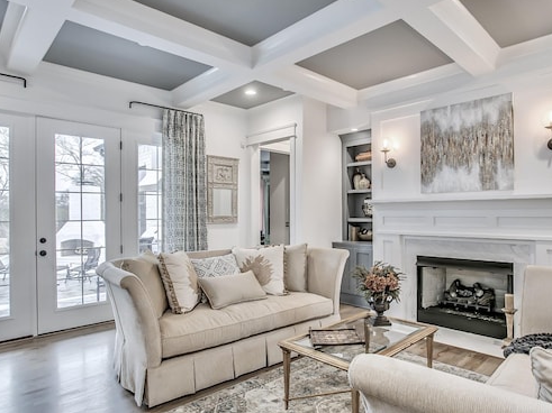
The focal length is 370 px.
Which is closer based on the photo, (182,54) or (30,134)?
(182,54)

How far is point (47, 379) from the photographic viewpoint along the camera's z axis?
2.79 meters

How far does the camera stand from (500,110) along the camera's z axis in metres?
3.33

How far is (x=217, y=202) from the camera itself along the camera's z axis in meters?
5.08

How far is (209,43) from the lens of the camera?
10.3 feet

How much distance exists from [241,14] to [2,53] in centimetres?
235

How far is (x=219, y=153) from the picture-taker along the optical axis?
515 centimetres

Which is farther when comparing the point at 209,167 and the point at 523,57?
the point at 209,167

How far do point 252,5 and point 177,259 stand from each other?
1963 millimetres

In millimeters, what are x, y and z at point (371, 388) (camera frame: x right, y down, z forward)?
(247, 472, 935)

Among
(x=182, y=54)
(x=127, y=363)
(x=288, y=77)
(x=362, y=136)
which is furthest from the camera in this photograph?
(x=362, y=136)

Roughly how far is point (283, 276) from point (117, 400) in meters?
1.63

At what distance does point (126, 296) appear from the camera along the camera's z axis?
2.32 m

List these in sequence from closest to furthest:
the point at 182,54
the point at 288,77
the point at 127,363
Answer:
the point at 127,363 → the point at 182,54 → the point at 288,77

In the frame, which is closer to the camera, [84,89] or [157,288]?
[157,288]

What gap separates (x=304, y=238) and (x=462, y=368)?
232cm

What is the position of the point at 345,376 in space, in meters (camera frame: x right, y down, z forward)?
(0.52, 1.28, 2.73)

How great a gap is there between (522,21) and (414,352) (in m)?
2.83

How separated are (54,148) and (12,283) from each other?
139cm

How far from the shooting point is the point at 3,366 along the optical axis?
3.06 metres

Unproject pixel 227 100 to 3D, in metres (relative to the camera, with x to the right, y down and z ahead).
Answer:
(-0.63, -1.40, 4.97)

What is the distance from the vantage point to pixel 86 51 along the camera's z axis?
3.56 meters

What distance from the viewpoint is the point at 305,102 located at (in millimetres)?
4734
